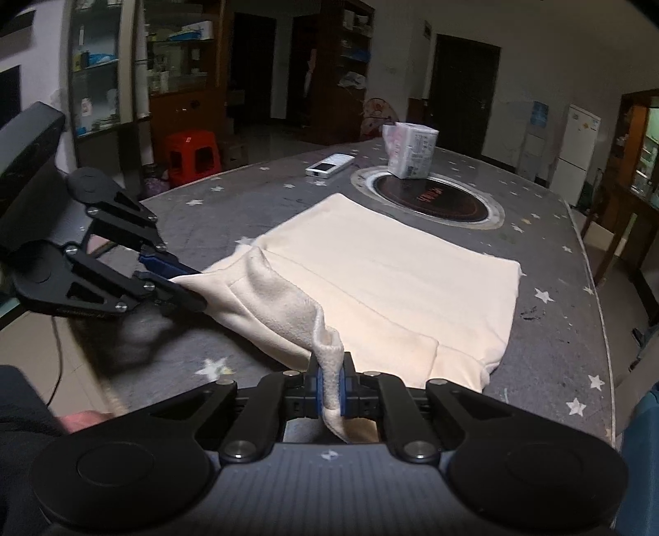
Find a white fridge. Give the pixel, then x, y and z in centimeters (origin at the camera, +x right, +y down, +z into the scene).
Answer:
(577, 152), at (331.6, -178.4, 278.8)

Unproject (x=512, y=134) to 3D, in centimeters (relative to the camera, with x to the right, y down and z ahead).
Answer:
(271.7, -225.3, 355.2)

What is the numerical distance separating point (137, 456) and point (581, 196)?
4815mm

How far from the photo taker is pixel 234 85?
3737 millimetres

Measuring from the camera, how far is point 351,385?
0.102m

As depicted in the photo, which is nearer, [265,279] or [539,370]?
[265,279]

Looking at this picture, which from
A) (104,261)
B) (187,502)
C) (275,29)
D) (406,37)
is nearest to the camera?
(187,502)

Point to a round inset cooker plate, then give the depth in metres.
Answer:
(428, 198), 0.545 metres

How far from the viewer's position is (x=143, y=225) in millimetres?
204

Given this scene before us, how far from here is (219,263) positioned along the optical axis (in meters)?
0.269

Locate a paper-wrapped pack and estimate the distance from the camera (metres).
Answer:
[409, 150], 0.579 metres

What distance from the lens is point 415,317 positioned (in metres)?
0.260

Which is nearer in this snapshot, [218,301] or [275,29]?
[218,301]

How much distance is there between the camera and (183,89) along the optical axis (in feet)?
5.746

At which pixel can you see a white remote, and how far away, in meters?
(329, 164), 0.587 meters

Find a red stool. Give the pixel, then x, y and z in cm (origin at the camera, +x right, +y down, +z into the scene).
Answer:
(191, 154), at (-93.3, -88.2, 178.0)

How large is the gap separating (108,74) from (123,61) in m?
0.119

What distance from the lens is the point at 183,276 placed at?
204mm

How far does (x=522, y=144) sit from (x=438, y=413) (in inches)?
194.30

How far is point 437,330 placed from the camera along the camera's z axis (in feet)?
0.815

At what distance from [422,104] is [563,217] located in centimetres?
410.0

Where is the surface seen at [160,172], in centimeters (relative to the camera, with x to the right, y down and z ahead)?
(-112.0, -74.3, 169.9)
